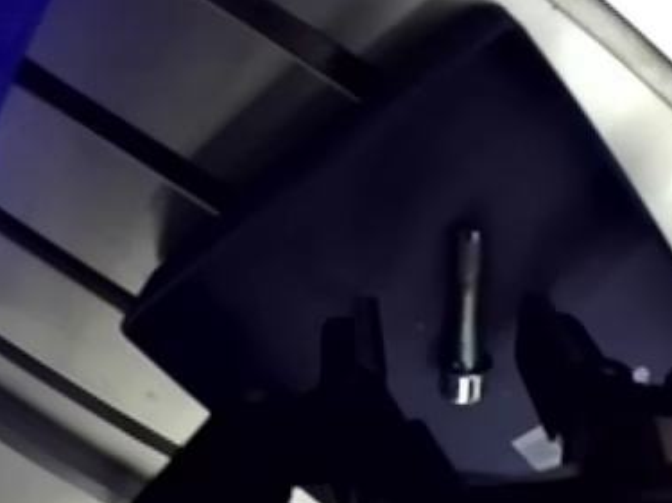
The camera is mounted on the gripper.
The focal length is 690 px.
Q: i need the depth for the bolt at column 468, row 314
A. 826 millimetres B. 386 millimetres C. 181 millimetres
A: C.
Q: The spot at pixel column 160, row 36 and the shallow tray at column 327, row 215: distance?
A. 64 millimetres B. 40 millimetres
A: A.
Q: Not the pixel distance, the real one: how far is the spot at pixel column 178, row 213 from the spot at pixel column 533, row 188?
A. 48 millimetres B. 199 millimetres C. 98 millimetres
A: C.
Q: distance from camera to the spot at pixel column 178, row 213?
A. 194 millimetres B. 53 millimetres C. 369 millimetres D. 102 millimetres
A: A.
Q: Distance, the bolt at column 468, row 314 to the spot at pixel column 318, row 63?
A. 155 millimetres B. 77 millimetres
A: B.
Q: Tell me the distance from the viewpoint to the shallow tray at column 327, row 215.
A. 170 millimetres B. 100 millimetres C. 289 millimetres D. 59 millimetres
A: A.
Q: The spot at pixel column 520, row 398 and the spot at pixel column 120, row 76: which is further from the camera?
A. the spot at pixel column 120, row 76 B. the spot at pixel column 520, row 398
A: B.
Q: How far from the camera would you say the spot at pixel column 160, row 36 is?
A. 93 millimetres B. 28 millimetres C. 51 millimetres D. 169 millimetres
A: D.
